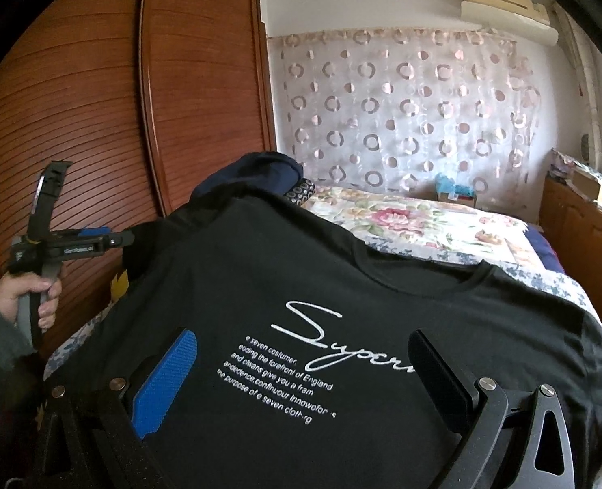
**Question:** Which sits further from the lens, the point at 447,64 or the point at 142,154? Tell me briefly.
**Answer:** That would be the point at 447,64.

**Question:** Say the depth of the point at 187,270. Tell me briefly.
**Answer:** 31.5cm.

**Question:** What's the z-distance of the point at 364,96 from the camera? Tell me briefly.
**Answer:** Maybe 171.7cm.

